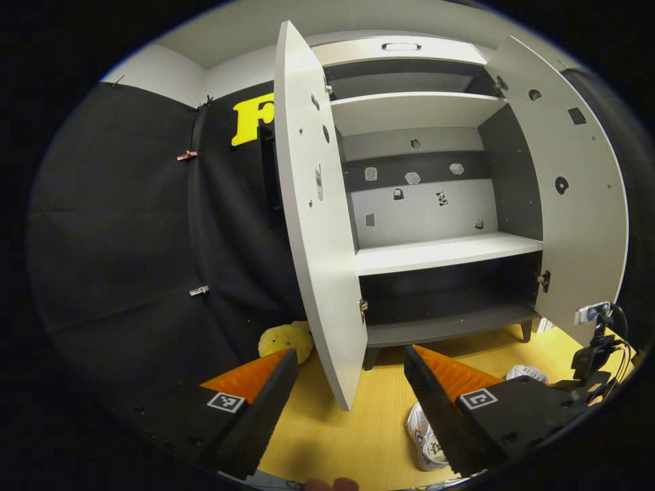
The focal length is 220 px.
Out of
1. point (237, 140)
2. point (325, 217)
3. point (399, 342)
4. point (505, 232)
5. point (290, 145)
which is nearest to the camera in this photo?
point (290, 145)

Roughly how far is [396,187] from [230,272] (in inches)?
31.48

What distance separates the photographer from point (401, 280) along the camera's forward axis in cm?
65.7

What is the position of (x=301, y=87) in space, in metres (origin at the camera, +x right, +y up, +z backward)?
(-0.044, 0.253, -0.231)

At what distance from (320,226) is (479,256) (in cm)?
35.1

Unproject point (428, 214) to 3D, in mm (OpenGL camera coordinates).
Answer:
(321, 114, -636)

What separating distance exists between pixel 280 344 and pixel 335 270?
47.4 cm

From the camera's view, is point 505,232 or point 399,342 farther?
point 505,232

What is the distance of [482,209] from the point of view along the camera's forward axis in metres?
0.583

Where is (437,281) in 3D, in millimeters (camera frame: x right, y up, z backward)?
(353, -135, -630)

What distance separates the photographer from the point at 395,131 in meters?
0.607

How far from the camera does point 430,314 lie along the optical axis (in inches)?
19.22

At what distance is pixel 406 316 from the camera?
511 mm

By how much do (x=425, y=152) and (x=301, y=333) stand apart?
79.6cm

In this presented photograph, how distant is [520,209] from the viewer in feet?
1.348

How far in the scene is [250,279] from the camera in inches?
37.20

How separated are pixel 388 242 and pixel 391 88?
0.626 metres

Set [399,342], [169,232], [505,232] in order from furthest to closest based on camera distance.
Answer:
[169,232] > [505,232] > [399,342]

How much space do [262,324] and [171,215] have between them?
699mm

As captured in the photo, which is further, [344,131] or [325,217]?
[344,131]

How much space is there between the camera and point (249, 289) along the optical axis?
950 mm

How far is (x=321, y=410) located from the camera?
35.0cm

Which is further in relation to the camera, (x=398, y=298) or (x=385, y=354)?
(x=398, y=298)
